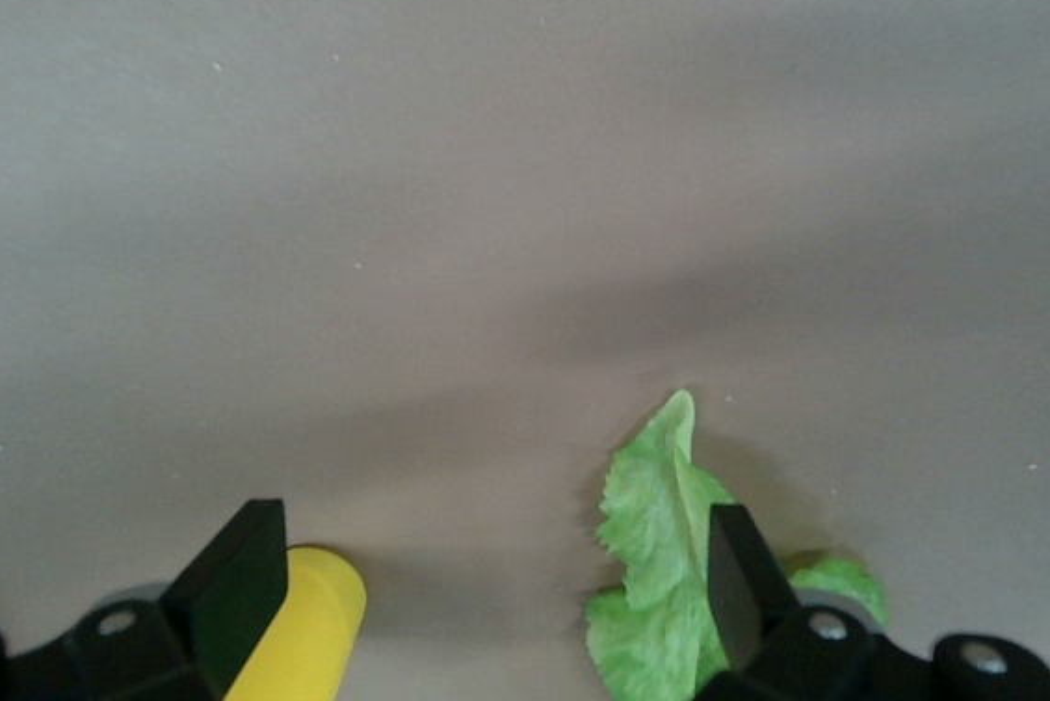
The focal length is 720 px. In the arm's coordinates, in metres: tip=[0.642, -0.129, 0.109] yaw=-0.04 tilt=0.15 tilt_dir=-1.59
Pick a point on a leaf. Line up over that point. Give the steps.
Leaf: at (655, 646)
Where the gripper would land: (518, 342)
Error right in the image ≈ 0.053 m
Error up in the image ≈ -0.127 m
Image right, in the arm's axes = (cos(yaw), sin(yaw)) = (cos(-0.04), sin(-0.04)) = (0.999, -0.040)
Image up, in the arm's axes = (-sin(yaw), cos(yaw)) = (0.040, 0.999)
Move = error right × image right + error up × image up = 0.053 × (0.999, -0.040) + (-0.127) × (0.040, 0.999) = (0.048, -0.129) m
New position = tip + move = (0.642, -0.129) + (0.048, -0.129) = (0.690, -0.258) m
Length of the move = √(0.048² + (-0.129)²) = 0.138 m
Lined up before moving (within 0.02 m)? 0.138 ≥ 0.02, so no
